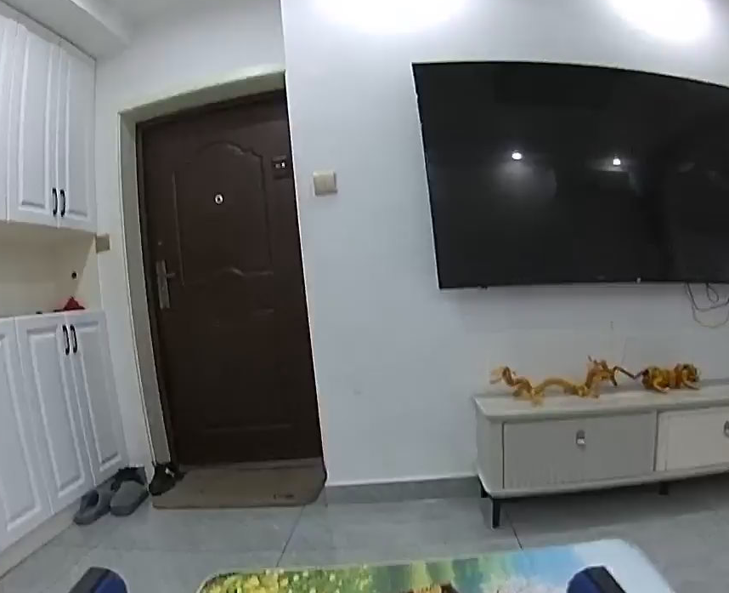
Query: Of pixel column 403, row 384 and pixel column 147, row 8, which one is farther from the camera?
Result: pixel column 147, row 8
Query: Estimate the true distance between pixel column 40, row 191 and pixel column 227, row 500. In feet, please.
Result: 5.4 ft
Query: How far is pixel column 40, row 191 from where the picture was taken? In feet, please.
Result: 6.5 ft
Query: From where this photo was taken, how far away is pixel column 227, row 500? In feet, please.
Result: 6.9 ft
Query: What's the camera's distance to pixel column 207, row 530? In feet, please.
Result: 5.9 ft
